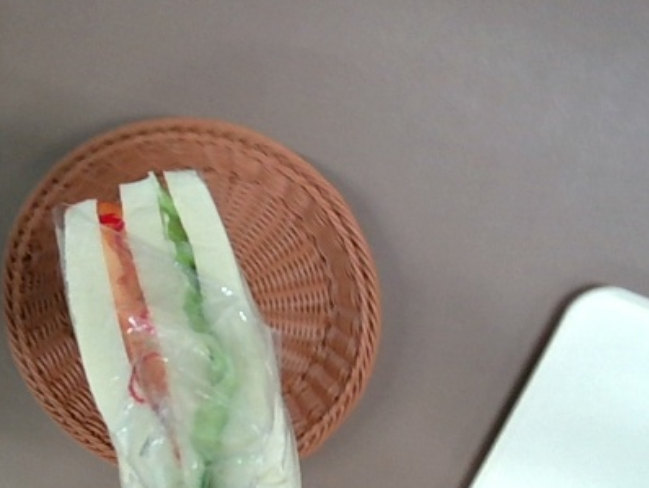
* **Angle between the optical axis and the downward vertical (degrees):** 12°
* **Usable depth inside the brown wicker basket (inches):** 1.7 in
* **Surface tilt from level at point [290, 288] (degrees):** 2°
